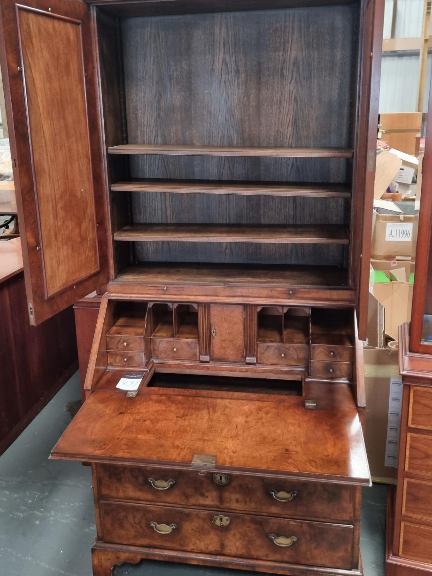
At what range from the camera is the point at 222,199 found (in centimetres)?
212

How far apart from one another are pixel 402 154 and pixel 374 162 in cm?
200

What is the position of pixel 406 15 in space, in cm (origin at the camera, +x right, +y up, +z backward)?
(283, 406, -768)

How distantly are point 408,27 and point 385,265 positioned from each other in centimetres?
689

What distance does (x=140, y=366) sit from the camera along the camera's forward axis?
6.52ft

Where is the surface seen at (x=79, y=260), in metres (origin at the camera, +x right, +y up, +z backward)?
(-0.47, 0.10, -1.79)

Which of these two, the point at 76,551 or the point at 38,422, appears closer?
the point at 76,551

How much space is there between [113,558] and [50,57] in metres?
1.62

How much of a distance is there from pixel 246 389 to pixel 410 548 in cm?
75

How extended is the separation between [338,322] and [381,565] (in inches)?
33.2

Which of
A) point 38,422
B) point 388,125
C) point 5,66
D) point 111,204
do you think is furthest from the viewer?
point 388,125

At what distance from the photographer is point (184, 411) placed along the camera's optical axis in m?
1.73

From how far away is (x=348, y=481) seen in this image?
1411mm

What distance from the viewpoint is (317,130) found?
6.48ft

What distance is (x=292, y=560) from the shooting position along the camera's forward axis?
5.58ft

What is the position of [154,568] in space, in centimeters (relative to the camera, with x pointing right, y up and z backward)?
(-21, -97, -188)

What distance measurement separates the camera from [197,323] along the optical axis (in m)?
2.08

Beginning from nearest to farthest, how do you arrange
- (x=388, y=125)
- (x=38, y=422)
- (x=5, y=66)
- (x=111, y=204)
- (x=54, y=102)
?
(x=5, y=66), (x=54, y=102), (x=111, y=204), (x=38, y=422), (x=388, y=125)

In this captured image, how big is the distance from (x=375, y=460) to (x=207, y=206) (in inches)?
48.7

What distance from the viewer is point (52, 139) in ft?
5.08

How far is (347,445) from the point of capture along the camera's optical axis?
1543 millimetres

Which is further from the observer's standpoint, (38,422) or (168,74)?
(38,422)

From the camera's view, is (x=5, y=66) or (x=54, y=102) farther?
(x=54, y=102)
